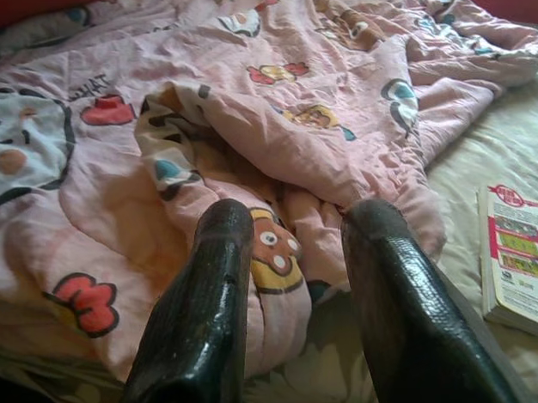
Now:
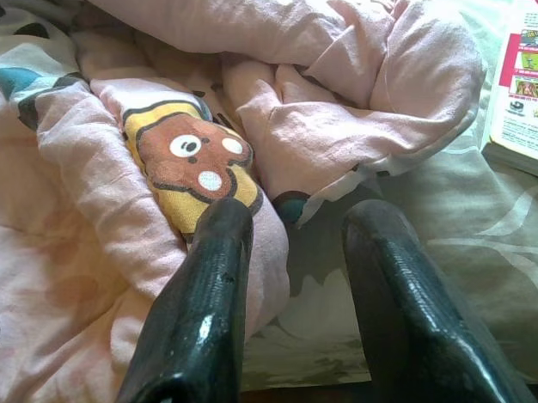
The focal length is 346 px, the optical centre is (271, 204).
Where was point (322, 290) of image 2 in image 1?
[320, 356]
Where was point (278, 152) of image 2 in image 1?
[316, 255]
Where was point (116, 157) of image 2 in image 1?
hidden
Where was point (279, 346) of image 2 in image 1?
[278, 394]
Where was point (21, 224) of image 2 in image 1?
[133, 256]
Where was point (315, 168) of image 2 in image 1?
[338, 270]
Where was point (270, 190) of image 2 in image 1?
[306, 276]
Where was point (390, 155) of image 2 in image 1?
hidden
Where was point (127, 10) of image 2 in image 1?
[241, 144]
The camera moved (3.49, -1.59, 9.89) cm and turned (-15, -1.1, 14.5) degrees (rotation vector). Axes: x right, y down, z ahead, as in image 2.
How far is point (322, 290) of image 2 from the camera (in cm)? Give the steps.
In image 1: (320, 356)
Lens distortion: small
Without the rotation = (320, 356) rotated by (15, 1.1, -14.5) degrees = (346, 242)
Shift in y = 242 - 290 = -48 px
Pixels from centre = 242 - 204 = 38 px
Depth = (focal length × move down - pixels from centre × move ahead) / shift = (346 × (-1.59) - 38 × 9.89) / (-48) = (-550.14 - 375.82) / (-48) = -925.96 / (-48) = 19.3 cm
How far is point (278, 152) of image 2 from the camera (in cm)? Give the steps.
In image 1: (316, 255)
Lens distortion: small
Without the rotation = (316, 255) rotated by (15, 1.1, -14.5) degrees = (323, 151)
Shift in x = 323 - 278 = 45 px
Pixels from centre = 323 - 271 = 52 px
Depth = (focal length × move right - pixels from centre × move ahead) / shift = (346 × 3.49 - 52 × 9.89) / 45 = (1207.54 - 514.28) / 45 = 693.26 / 45 = 15.4 cm
